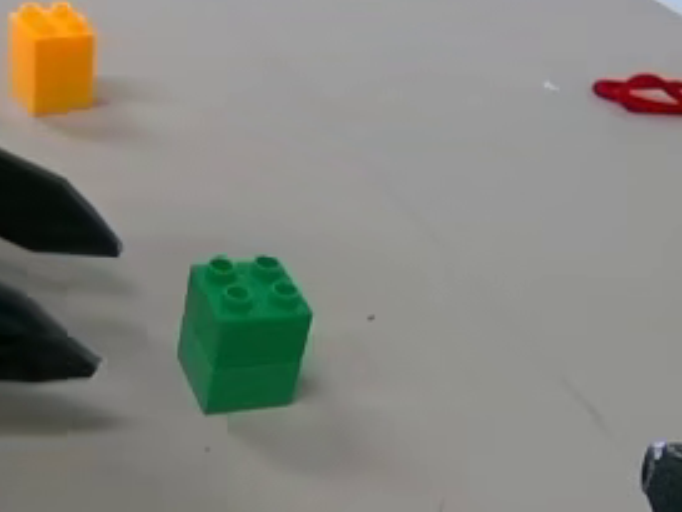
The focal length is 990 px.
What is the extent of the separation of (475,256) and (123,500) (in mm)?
214

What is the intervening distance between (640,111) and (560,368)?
0.309 metres

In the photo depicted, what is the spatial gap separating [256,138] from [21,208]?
17.9cm

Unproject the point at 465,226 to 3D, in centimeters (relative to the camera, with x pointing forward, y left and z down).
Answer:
(45.4, -5.4, -1.2)

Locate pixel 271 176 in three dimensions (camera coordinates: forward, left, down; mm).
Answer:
(455, 32, -35)

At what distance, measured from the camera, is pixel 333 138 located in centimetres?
50.5

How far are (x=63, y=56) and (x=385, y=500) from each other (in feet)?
0.872

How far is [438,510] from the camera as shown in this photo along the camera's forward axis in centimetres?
29.0

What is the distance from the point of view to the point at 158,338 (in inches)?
13.07

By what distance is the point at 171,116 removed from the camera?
48.8 centimetres

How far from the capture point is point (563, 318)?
1.324ft

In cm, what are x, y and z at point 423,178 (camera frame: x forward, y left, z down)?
(48.9, -3.8, -3.6)

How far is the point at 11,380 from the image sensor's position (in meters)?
0.275

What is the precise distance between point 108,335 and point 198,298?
44 mm

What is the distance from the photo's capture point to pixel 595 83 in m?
0.650

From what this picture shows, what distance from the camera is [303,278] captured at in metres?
0.386

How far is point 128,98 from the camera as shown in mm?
495
